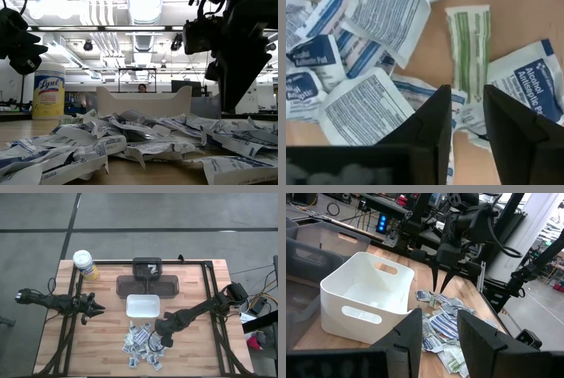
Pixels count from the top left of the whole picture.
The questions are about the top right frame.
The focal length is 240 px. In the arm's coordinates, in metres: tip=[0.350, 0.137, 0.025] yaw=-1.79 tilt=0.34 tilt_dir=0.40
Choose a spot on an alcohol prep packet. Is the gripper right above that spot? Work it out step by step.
Alcohol prep packet: at (532, 78)
Where the gripper would land: (479, 85)
Offset right in the image ≈ 0.030 m
Offset up in the image ≈ 0.005 m
Image right, in the arm's axes = (cos(yaw), sin(yaw)) = (cos(-1.79), sin(-1.79)) = (-0.217, -0.976)
Image up, in the arm's axes = (-sin(yaw), cos(yaw)) = (0.976, -0.217)
Move = offset right × image right + offset up × image up = 0.030 × (-0.217, -0.976) + 0.005 × (0.976, -0.217) = (-0.002, -0.030) m
Goal = tip + move = (0.350, 0.137) + (-0.002, -0.030) = (0.348, 0.107) m
Length of the move = √((-0.002)² + (-0.030)²) = 0.030 m
Lined up (within 0.02 m)? 0.030 ≥ 0.02, so no
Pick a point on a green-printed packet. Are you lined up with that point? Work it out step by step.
Green-printed packet: at (468, 43)
Where the gripper would land: (479, 85)
Offset right in the image ≈ -0.006 m
Offset up in the image ≈ 0.024 m
Image right, in the arm's axes = (cos(yaw), sin(yaw)) = (cos(-1.79), sin(-1.79)) = (-0.217, -0.976)
Image up, in the arm's axes = (-sin(yaw), cos(yaw)) = (0.976, -0.217)
Move = offset right × image right + offset up × image up = -0.006 × (-0.217, -0.976) + 0.024 × (0.976, -0.217) = (0.025, 0.001) m
Goal = tip + move = (0.350, 0.137) + (0.025, 0.001) = (0.375, 0.138) m
Length of the move = √(0.025² + 0.001²) = 0.025 m
Lined up (within 0.02 m)? 0.025 ≥ 0.02, so no
